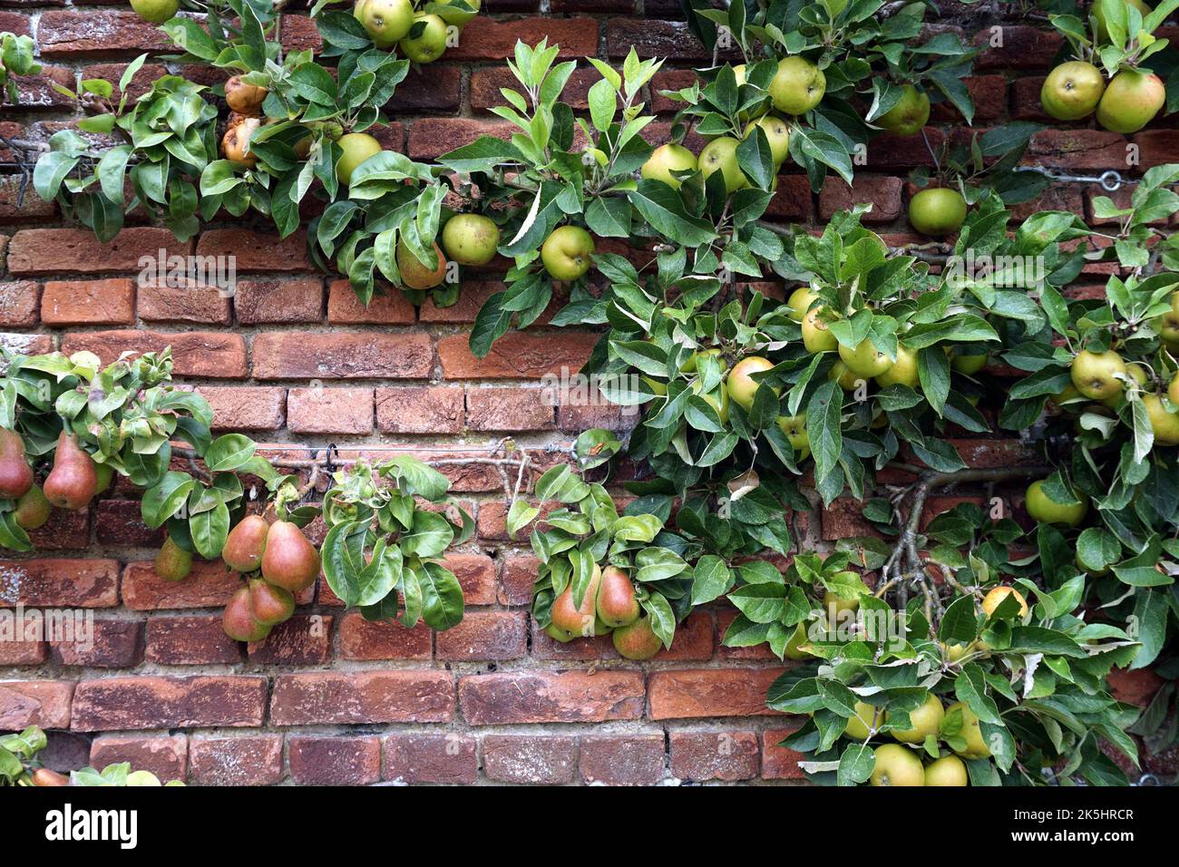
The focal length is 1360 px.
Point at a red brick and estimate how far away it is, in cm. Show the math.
Pixel: (169, 702)
Endpoints: (74, 706), (266, 699)
Apparent size = √((266 − 74)² + (706 − 699)²) = 192 px
True size ≈ 23.2 cm
Distance from the camera = focal length × true size / apparent size = 1360 × 23.2 / 192 = 164.3 cm
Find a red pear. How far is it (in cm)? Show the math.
Pixel: (71, 475)
Endpoints: (70, 433), (71, 507)
Apparent size = √((71 − 70)² + (507 − 433)²) = 74 px
True size ≈ 8.4 cm
Distance from the camera = focal length × true size / apparent size = 1360 × 8.4 / 74 = 154.4 cm
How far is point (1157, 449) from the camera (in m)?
1.62
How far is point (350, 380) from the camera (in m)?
1.70
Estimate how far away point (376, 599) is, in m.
1.54
